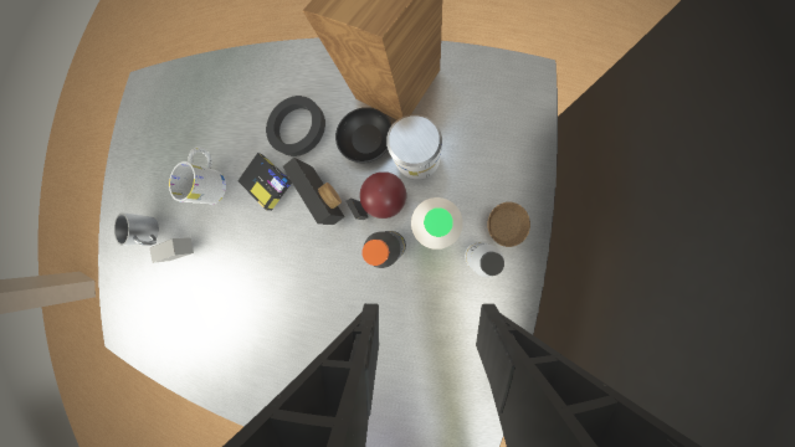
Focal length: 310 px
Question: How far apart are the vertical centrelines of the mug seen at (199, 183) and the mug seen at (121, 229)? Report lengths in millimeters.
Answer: Approx. 228 mm

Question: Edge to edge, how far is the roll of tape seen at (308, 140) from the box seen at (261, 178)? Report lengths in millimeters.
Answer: Approx. 26 mm

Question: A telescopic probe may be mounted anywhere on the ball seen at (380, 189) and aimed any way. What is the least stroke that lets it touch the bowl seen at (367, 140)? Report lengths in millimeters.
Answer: Approx. 23 mm

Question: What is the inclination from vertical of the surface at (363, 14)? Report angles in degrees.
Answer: Approx. 90°

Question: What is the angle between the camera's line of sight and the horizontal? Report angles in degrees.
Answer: Approx. 84°

